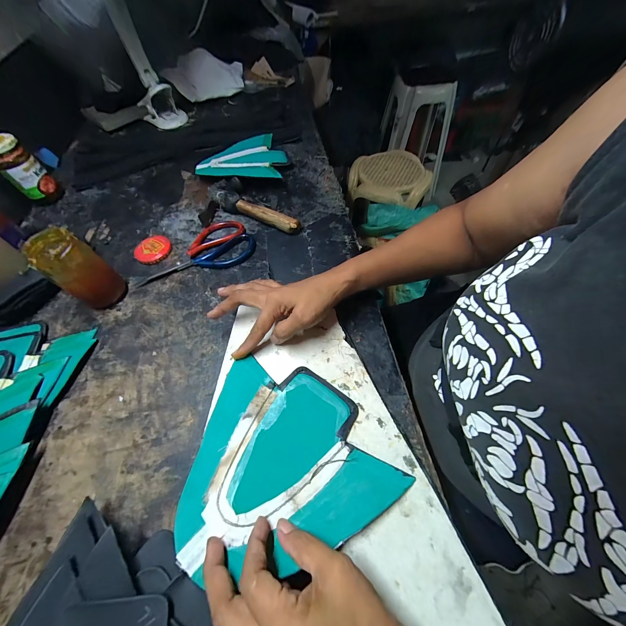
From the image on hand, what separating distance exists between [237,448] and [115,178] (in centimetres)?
65.2

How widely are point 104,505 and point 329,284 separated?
327mm

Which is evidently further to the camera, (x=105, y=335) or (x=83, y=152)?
(x=83, y=152)

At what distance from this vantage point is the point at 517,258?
0.695ft

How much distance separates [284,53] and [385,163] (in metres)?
0.522

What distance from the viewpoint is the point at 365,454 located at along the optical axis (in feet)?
0.850

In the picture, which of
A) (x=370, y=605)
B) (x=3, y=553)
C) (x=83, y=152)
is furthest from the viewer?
(x=83, y=152)

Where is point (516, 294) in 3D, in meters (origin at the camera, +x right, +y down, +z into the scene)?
(0.151, -0.014, 0.197)

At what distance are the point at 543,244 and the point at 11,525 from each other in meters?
0.545

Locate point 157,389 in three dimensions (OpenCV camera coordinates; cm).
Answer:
(-19.5, 9.5, 33.4)

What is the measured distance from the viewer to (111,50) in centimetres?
61.9

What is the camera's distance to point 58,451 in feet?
0.990

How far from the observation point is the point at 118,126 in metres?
0.689

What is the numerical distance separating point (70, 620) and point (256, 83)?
1.068 m

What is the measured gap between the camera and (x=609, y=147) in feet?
0.532

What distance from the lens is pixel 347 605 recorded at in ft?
0.549

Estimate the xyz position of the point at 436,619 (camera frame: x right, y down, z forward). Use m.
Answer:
(0.094, 0.233, 0.202)

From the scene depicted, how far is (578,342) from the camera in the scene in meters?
0.167

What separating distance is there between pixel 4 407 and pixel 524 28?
35.96 inches

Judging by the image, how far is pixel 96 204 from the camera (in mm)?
541

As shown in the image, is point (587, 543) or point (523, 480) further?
point (523, 480)

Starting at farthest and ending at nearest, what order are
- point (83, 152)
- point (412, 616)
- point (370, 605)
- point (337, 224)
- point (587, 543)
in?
point (83, 152), point (337, 224), point (412, 616), point (370, 605), point (587, 543)
